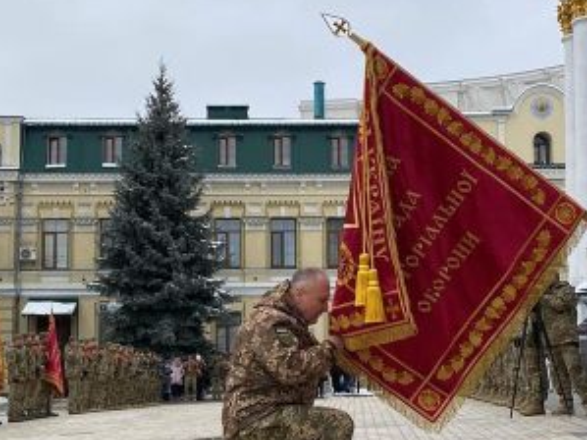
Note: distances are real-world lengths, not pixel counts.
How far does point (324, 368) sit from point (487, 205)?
5.07ft

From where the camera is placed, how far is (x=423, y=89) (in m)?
7.12

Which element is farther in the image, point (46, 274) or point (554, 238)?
point (46, 274)

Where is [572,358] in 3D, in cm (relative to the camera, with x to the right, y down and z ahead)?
(371, 184, 1587)

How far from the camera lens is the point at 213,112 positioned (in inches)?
2077

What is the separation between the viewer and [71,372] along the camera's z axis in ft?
93.9

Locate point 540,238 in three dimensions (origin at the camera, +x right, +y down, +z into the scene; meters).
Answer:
(1.45, 0.11, 7.01)

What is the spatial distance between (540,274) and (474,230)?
1.51 feet

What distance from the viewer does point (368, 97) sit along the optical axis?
701 cm

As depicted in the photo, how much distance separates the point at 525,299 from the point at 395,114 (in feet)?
4.34

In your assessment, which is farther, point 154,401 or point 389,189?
point 154,401

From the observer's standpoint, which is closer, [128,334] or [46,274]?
[128,334]

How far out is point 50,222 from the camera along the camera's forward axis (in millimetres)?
49983

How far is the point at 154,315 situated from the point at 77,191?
12.7 metres

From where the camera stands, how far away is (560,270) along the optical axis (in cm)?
716

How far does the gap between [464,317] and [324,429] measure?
3.93ft

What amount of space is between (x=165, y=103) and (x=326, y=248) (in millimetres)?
11973

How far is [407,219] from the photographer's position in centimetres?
697

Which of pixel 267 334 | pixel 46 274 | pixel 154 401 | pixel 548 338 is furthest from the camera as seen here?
pixel 46 274

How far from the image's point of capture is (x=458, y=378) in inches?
268

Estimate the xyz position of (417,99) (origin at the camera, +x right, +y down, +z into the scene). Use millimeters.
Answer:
(736, -718, 7125)

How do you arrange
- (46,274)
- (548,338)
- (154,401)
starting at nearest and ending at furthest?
(548,338) < (154,401) < (46,274)

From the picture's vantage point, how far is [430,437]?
13228mm
